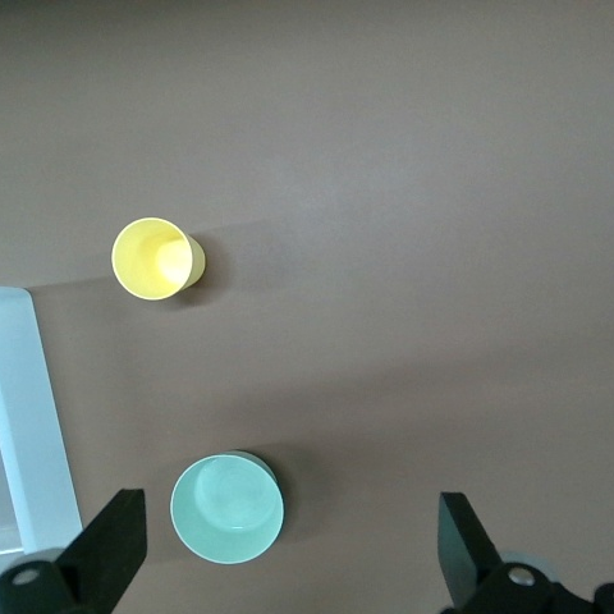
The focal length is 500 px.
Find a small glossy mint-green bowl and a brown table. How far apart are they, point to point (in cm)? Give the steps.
Small glossy mint-green bowl: pixel (227, 508), depth ≈ 57.3 cm
Brown table: pixel (489, 256), depth ≈ 53.1 cm
Gap across the image ≈ 40.8 cm
Depth gap = 57.3 − 53.1 = 4.2 cm
Distance = √(gap across the image² + depth gap²) = √(40.8² + 4.2²) = 41.0 cm
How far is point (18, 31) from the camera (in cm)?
52.5
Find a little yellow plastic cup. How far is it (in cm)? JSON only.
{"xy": [157, 260], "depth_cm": 53.8}
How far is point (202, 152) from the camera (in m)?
0.53
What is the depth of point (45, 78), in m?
0.53
